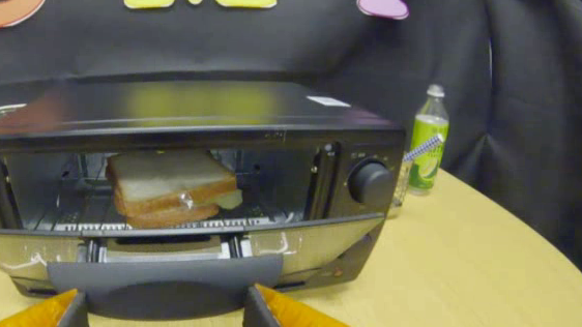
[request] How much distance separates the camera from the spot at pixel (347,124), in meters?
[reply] It's 0.243 m away.
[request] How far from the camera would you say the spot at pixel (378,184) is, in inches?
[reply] I'd say 9.6 in.
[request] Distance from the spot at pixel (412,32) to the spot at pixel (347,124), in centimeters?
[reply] Roughly 86.8 cm in a straight line.
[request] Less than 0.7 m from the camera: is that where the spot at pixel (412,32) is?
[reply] no
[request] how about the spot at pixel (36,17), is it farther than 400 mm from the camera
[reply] yes
